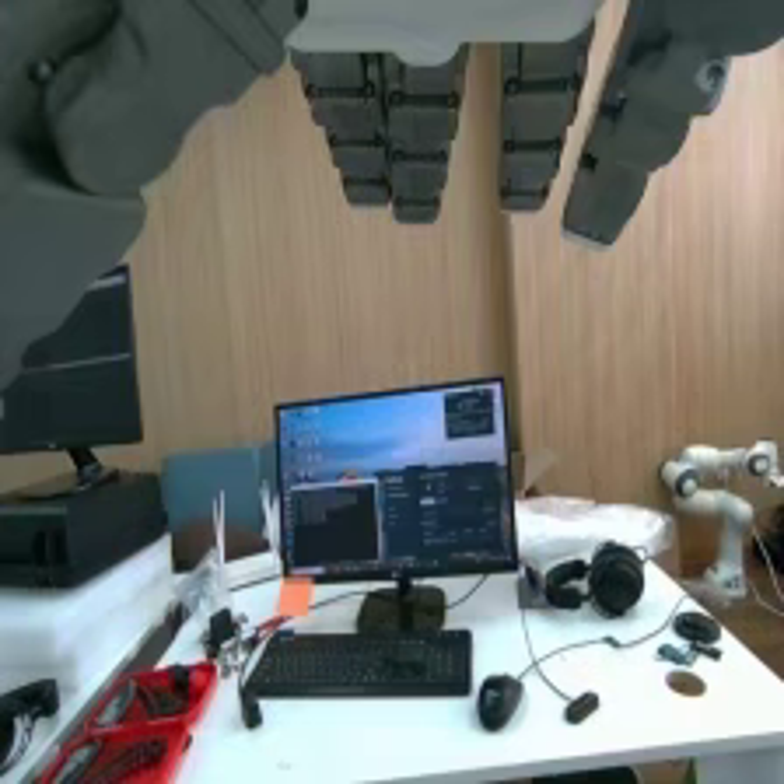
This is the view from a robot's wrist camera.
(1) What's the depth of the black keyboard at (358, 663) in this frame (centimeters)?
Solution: 93.9 cm
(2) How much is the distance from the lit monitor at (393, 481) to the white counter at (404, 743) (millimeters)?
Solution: 417 mm
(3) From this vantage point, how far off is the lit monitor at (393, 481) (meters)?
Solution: 1.078 m
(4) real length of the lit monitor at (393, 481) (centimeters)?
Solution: 52.6 cm
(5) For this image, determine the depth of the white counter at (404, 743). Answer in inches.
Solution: 30.1 in
